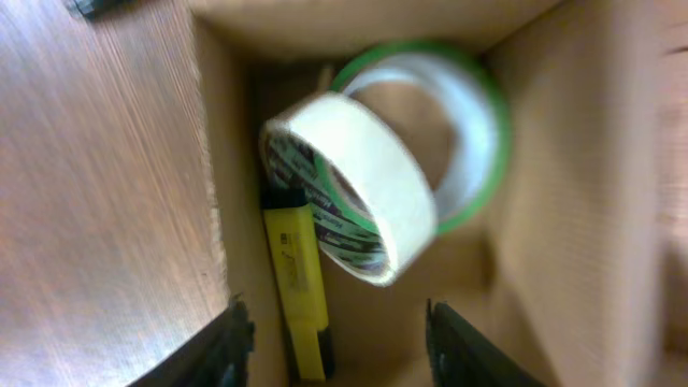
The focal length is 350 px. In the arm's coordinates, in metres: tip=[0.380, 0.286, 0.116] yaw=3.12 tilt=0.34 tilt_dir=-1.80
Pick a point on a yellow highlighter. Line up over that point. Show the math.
Yellow highlighter: pixel (287, 215)
Where the gripper would land: (328, 241)
Offset right in the image ≈ -0.022 m
Offset up in the image ≈ 0.015 m
Image right, in the arm's axes = (cos(yaw), sin(yaw)) = (cos(3.12), sin(3.12)) = (-1.000, 0.022)
Image up, in the arm's axes = (-sin(yaw), cos(yaw)) = (-0.022, -1.000)
Move = offset right * image right + offset up * image up = -0.022 * (-1.000, 0.022) + 0.015 * (-0.022, -1.000) = (0.022, -0.015) m
Goal = tip + move = (0.380, 0.286) + (0.022, -0.015) = (0.402, 0.271) m
Length of the move = sqrt(0.022^2 + (-0.015)^2) = 0.027 m
Lined up to begin with (within 0.02 m)? 0.027 >= 0.02, so no
